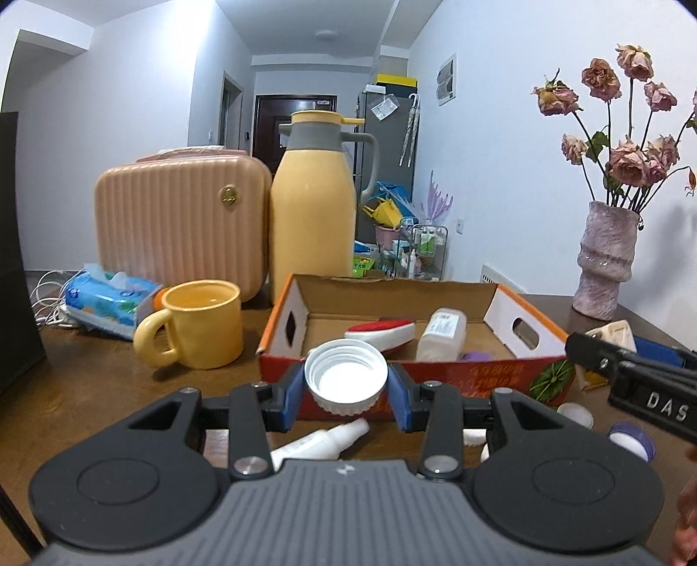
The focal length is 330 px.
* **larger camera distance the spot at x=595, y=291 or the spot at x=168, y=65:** spot at x=168, y=65
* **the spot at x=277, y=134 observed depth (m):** 4.26
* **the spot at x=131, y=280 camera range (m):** 0.41
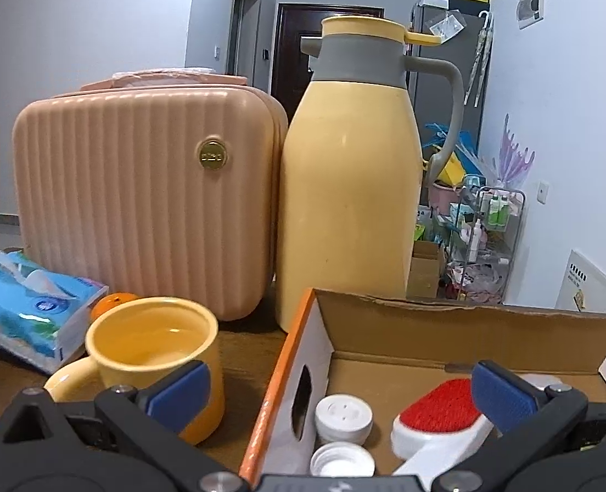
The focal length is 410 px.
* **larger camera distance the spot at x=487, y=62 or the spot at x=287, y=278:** spot at x=487, y=62
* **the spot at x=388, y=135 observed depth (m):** 0.35
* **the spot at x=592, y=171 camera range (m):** 1.18
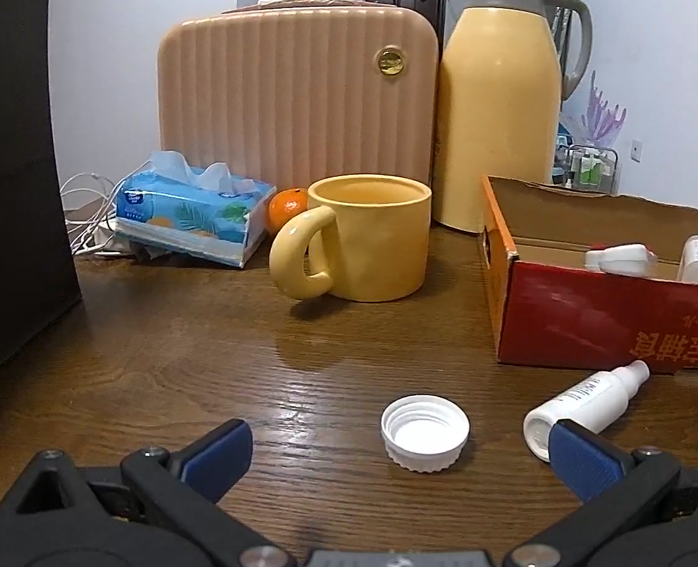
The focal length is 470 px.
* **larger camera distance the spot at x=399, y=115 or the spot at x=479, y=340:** spot at x=399, y=115
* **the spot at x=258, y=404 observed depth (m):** 0.25
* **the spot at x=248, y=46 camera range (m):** 0.43
